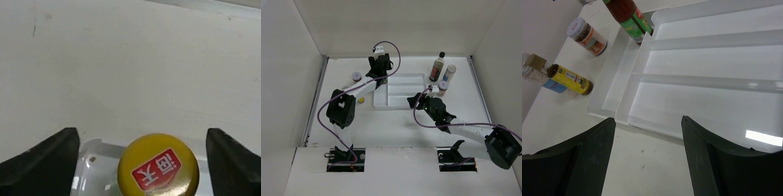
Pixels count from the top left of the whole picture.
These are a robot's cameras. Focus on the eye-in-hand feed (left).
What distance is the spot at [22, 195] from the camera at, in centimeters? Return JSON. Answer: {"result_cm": 9.3}
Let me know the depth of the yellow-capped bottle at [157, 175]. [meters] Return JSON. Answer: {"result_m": 0.127}
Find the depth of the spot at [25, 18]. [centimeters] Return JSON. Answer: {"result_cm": 37.9}
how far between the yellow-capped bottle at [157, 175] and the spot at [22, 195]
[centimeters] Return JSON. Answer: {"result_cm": 5.4}
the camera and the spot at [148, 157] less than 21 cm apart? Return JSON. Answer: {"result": true}
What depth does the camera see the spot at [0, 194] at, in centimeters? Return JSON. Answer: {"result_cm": 8.0}
